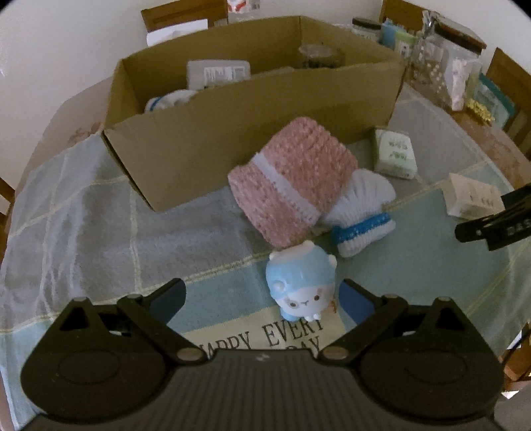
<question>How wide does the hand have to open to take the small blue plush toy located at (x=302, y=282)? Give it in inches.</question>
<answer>1.7 in.</answer>
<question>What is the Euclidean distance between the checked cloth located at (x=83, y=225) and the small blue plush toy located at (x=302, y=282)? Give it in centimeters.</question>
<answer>23.7 cm.</answer>
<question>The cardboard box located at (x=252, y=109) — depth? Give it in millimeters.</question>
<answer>172 mm.</answer>
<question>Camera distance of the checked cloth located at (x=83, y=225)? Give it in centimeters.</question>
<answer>22.0 cm.</answer>
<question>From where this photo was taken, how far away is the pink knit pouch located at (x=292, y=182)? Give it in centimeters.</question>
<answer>15.7 cm.</answer>
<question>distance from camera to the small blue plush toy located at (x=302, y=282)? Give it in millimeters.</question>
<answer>143 mm.</answer>
